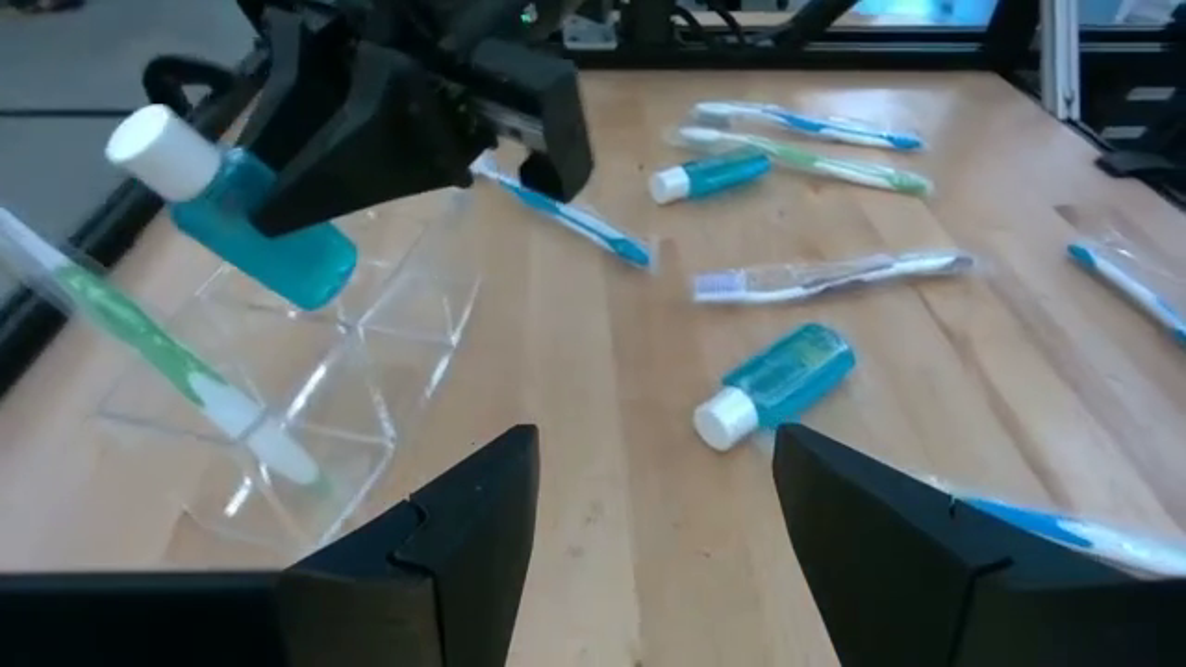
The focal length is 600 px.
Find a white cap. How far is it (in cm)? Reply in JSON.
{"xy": [158, 147], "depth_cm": 18.6}
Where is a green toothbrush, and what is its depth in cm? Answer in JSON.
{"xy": [871, 175], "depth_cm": 44.2}
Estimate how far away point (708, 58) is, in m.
0.58
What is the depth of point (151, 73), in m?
0.49
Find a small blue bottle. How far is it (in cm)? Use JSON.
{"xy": [212, 182], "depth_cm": 20.1}
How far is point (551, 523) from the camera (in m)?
0.25
